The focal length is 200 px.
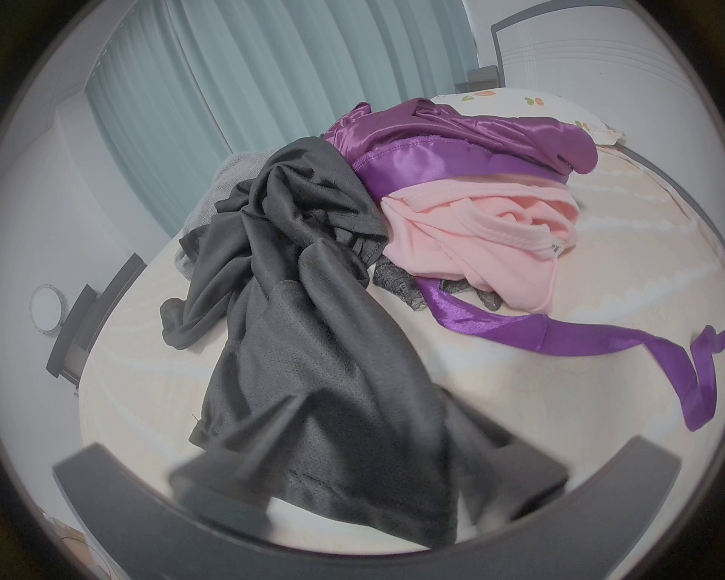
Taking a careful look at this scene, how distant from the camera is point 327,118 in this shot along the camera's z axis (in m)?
0.947

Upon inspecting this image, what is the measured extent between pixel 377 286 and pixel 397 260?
0.023 m

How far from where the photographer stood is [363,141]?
0.441 ft

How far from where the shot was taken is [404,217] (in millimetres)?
125

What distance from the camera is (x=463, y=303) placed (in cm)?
9.6

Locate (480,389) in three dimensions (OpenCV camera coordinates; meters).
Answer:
(0.053, 0.044, 0.074)

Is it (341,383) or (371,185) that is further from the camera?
(371,185)

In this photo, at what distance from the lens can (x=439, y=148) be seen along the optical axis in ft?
0.358

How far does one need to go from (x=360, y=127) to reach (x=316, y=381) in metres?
0.193

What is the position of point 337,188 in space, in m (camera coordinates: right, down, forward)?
(-0.018, -0.075, 0.133)

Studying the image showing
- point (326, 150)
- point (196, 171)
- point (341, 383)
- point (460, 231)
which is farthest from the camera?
point (196, 171)

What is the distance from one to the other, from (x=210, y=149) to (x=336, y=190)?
5.851 ft

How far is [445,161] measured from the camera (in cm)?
10.9

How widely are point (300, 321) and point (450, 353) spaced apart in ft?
0.257

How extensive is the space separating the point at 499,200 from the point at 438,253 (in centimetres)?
5.0

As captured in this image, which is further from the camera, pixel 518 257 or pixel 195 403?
pixel 195 403

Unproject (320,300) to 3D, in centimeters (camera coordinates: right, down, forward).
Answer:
(-2.2, 0.5, 10.1)

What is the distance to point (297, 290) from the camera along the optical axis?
0.114 m

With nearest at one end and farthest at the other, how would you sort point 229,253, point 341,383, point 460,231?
point 341,383 < point 460,231 < point 229,253

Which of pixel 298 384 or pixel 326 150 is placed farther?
pixel 326 150

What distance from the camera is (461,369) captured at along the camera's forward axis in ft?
0.272

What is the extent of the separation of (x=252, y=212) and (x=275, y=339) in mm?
126

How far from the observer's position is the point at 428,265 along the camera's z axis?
0.107 metres
